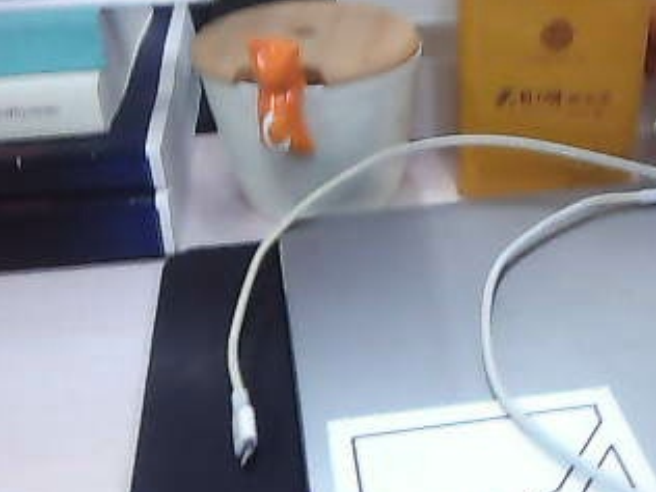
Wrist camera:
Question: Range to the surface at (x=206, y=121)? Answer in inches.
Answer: approximately 22 inches

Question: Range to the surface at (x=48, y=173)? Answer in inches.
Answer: approximately 16 inches

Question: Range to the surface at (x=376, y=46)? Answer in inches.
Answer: approximately 17 inches

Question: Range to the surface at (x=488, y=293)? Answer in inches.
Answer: approximately 13 inches

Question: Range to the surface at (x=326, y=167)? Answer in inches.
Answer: approximately 16 inches

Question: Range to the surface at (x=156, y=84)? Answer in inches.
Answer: approximately 19 inches

